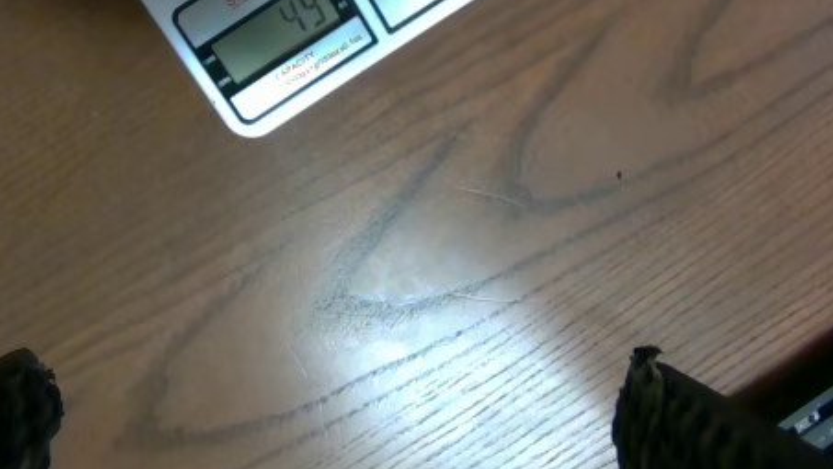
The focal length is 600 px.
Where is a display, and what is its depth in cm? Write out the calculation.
Pixel: (295, 19)
Edge pixels: (263, 12), (289, 52)
Size in pixels = √((289 − 263)² + (52 − 12)²) = 48 px
Physical size ≈ 1.9 cm
Depth = focal length × physical size / size in pixels = 600 × 1.9 / 48 = 23.8 cm
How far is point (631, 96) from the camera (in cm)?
28.1
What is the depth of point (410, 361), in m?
0.287
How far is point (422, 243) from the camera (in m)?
0.281
